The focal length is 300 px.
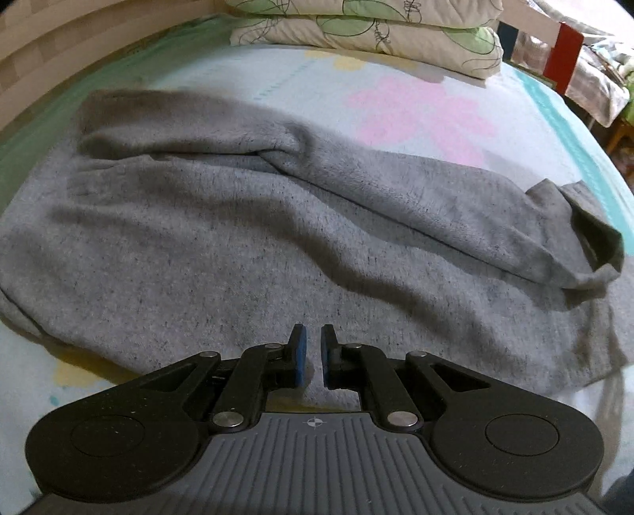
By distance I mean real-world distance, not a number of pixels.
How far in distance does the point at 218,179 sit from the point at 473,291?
7.74 inches

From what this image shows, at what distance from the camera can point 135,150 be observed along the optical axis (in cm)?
22.0

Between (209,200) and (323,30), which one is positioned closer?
(209,200)

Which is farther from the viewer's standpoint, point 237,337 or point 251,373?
point 237,337

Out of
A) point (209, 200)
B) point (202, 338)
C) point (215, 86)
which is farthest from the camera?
point (215, 86)

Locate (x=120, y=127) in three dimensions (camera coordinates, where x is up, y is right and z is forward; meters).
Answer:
(0.146, -0.211, 0.238)

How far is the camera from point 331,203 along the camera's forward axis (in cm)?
20.5

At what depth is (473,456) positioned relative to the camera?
4.4 cm

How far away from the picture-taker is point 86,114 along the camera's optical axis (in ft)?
0.811

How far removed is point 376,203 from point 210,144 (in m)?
0.140

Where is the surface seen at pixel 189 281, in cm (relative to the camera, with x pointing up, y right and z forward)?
(-1.1, -7.8, 16.9)

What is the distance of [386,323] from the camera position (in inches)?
6.51

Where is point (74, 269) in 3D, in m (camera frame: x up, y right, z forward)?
(-0.005, -0.177, 0.159)

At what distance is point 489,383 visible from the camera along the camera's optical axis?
0.069m

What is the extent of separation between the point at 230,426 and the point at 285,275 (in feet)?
0.405

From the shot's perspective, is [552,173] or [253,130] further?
[552,173]

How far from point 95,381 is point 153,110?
0.266 metres

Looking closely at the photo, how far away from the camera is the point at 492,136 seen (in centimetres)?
33.1

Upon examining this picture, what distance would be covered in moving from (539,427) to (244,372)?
82 millimetres

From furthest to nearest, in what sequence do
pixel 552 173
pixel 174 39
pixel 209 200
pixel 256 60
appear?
pixel 174 39, pixel 256 60, pixel 552 173, pixel 209 200

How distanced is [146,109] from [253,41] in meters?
0.438

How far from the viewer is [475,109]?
1.242ft

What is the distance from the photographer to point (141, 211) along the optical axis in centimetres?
19.1
